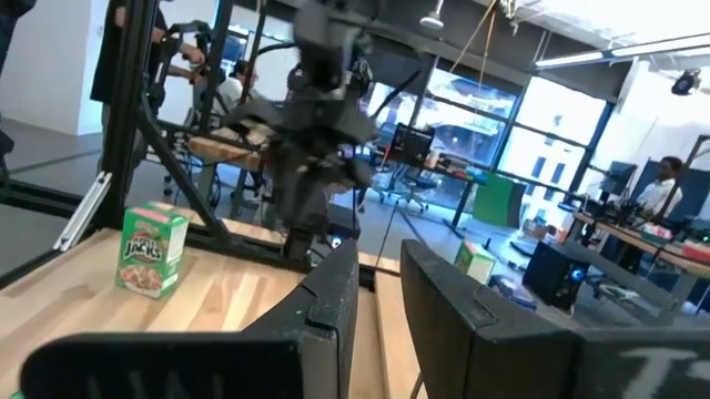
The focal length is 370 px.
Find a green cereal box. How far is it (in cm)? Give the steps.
Location: (153, 226)
Edge pixels: (142, 293), (158, 208)
Size in the image = sqrt((158 - 142)^2 + (293 - 208)^2) = 86 px
Physical size ≈ 12.8 cm
Depth = focal length * physical size / size in the image = 370 * 12.8 / 86 = 55.1 cm
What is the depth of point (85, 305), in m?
0.474
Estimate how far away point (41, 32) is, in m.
3.234
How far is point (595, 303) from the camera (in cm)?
333.1
